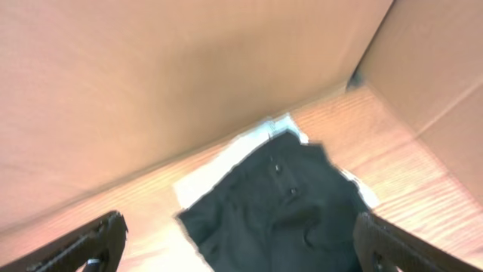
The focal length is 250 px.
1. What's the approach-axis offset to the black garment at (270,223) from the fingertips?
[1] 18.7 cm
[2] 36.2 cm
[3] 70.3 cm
1
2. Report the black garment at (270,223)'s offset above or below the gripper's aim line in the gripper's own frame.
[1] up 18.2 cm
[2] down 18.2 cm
2
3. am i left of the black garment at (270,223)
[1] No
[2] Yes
2
